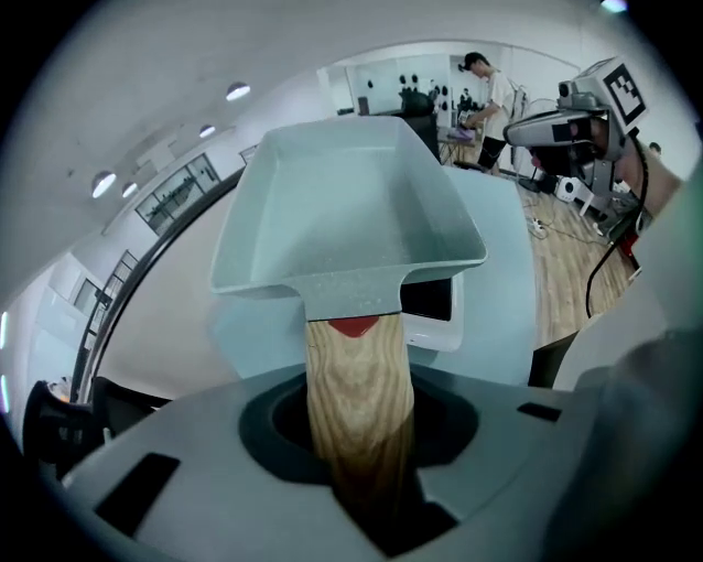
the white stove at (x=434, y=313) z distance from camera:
24.2cm
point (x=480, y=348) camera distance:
25.8cm
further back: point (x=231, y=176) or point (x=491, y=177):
Point (x=491, y=177)
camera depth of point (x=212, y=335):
42.8cm
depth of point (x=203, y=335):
44.9cm
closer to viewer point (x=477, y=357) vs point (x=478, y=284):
Point (x=477, y=357)
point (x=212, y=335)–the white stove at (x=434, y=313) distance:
61.5cm
